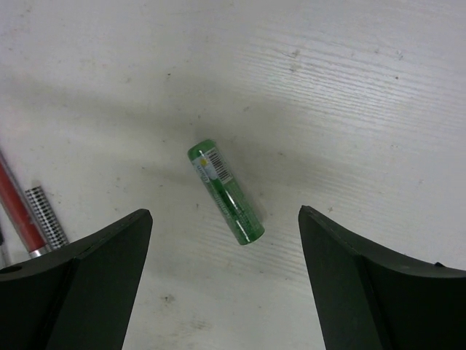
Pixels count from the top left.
Assuming camera axes x right, y down, z forward, what's the position vector of the green tube with respect to the gripper fingertips, in inches? Answer: (-0.3, -0.9, 0.8)
